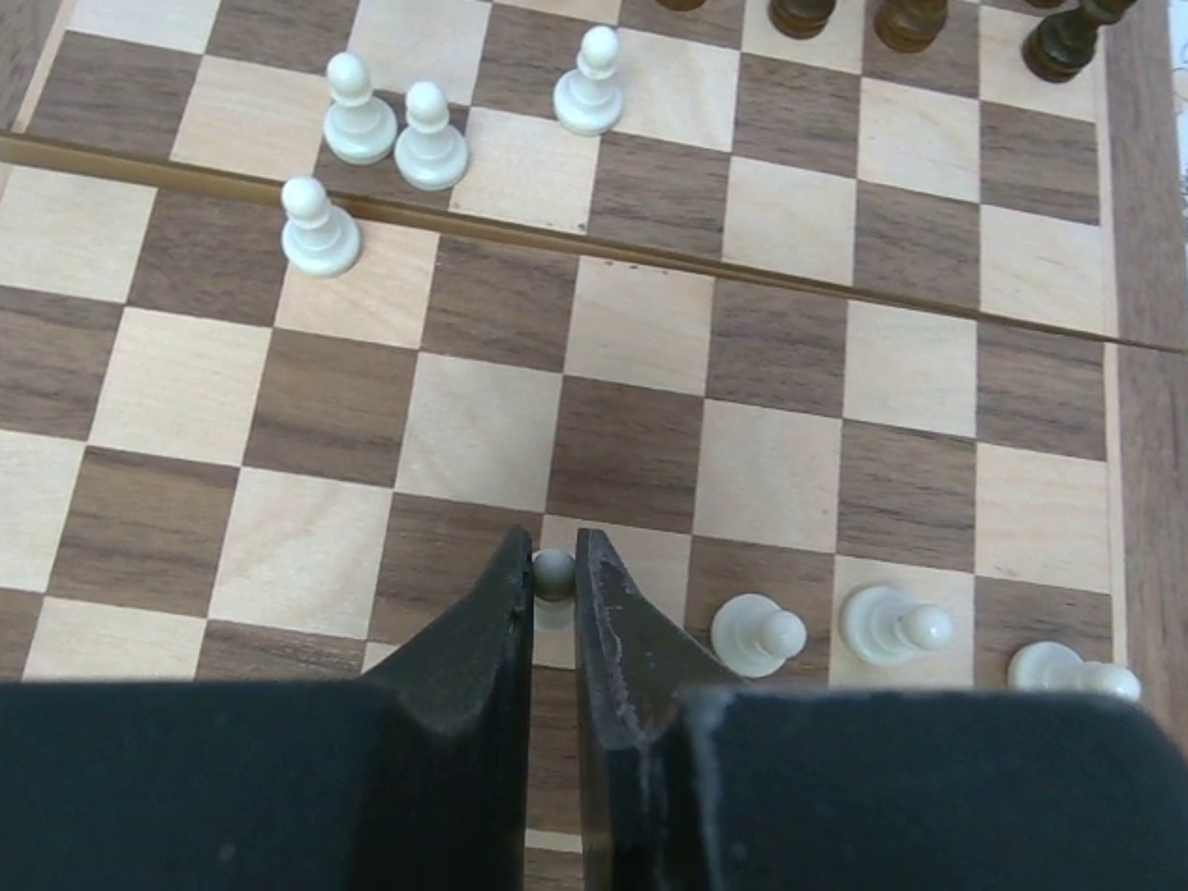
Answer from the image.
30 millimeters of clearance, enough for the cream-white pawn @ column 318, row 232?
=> Yep
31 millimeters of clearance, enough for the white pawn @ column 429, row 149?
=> Yep
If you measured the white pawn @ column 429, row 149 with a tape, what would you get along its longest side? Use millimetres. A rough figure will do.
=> 21 millimeters
